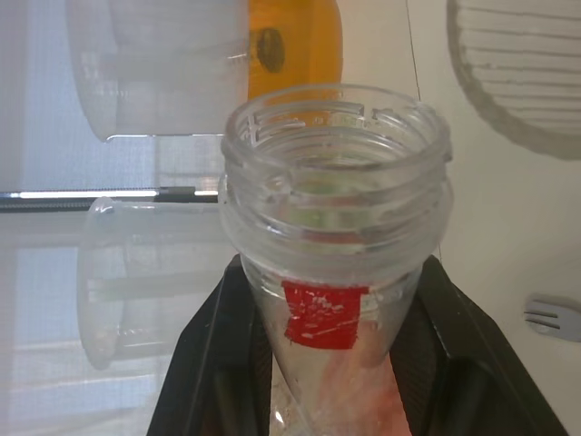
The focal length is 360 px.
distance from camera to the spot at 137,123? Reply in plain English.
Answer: I'd say 0.364 m.
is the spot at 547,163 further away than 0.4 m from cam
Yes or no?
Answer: No.
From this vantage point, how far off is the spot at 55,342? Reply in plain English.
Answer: That's 0.716 m.
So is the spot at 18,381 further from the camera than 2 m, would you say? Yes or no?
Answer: No.
